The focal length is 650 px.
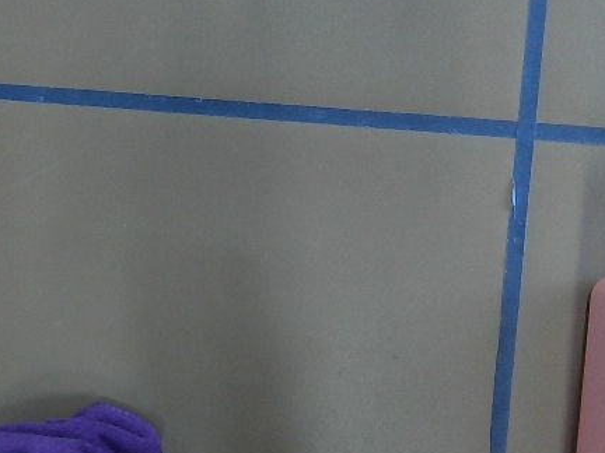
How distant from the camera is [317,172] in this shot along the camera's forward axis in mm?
385

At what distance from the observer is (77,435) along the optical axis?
1.204ft

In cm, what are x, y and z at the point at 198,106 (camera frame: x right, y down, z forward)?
(-6.3, -7.2, 38.5)

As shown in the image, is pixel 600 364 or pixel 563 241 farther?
pixel 563 241

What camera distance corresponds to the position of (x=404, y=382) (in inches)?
15.32

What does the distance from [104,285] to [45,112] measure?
112mm

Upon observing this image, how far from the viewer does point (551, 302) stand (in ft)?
1.268

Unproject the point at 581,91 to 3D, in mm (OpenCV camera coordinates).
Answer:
(161, -78, 382)

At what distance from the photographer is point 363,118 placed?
38.4 centimetres

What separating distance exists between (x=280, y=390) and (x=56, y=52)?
247 mm

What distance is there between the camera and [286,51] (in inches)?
15.08

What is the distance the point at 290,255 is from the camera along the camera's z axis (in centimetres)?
38.7

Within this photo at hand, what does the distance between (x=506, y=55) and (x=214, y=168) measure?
7.20 inches

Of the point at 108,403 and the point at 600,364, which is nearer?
the point at 600,364

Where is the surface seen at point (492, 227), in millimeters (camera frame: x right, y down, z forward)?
(110, 0, 385)

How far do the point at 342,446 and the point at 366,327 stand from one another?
7.2cm

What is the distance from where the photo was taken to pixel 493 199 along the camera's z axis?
15.15 inches

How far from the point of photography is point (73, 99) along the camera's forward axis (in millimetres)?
385

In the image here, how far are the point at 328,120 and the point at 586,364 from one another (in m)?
0.202

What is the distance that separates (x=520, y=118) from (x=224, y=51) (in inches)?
7.01
